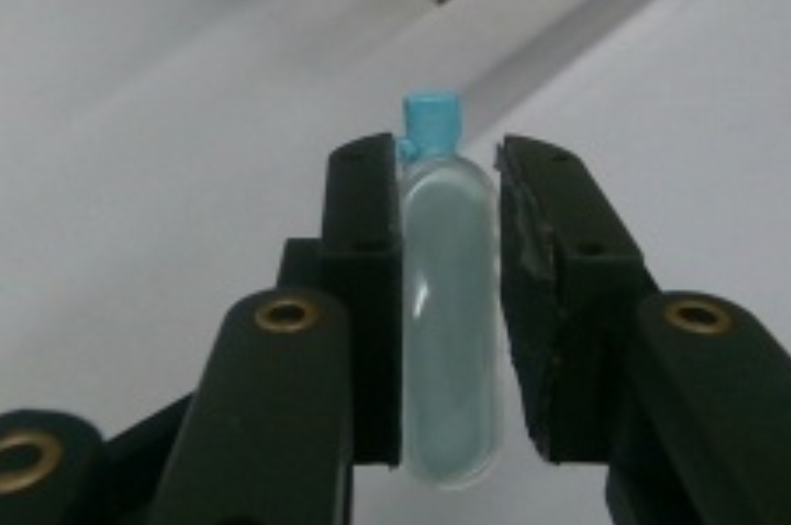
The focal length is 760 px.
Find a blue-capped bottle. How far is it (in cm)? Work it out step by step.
Location: (446, 309)
Edges: (444, 92), (455, 484)
Span in the image = sqrt((455 - 444)**2 + (484 - 92)**2) = 392 px
Physical span ~ 5.4 cm
Distance = focal length * physical span / span in the image = 760 * 5.4 / 392 = 10.5 cm
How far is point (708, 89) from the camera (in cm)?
19.4
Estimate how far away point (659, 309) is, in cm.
7.8
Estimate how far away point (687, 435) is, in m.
0.065
